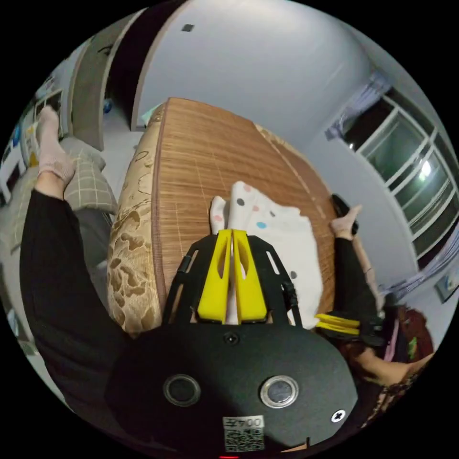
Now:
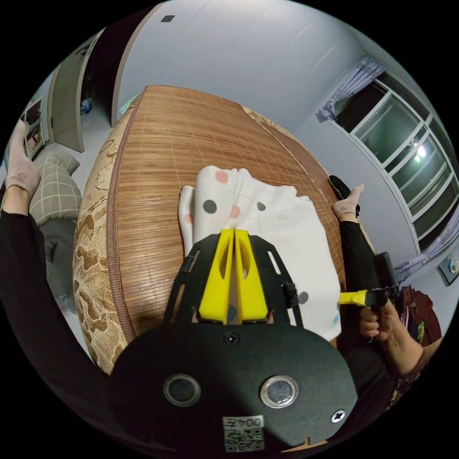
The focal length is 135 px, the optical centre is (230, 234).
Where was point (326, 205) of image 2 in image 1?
[322, 222]
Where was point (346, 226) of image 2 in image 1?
[340, 242]
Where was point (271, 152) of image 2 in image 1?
[277, 172]
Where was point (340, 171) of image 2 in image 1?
[346, 189]
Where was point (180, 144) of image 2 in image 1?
[203, 163]
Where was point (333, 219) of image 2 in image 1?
[328, 234]
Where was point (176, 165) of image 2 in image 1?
[200, 181]
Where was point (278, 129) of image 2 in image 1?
[286, 147]
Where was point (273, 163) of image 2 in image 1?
[278, 182]
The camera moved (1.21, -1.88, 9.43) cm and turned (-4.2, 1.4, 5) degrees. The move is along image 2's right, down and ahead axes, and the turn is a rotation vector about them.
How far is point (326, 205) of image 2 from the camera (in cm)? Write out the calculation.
Same point in image 1: (322, 222)
Lens distortion: too large to triangulate
Depth by eye ≈ 63.2 cm
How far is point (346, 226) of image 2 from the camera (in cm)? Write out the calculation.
Same point in image 1: (340, 242)
Lens distortion: too large to triangulate
Depth by eye ≈ 55.6 cm
